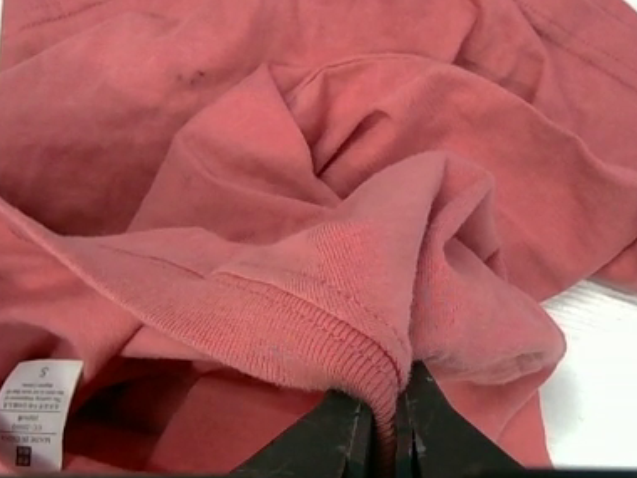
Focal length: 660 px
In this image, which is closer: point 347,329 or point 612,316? point 347,329
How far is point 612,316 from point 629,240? approx. 4.1cm
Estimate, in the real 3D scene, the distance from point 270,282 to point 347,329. approx. 1.9cm
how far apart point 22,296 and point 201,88 approx. 10.2cm
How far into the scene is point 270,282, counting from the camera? approx. 12.7cm
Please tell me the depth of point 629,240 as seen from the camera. approx. 24.6cm
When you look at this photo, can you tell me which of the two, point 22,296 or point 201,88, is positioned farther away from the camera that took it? point 201,88
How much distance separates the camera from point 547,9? approx. 26.3cm
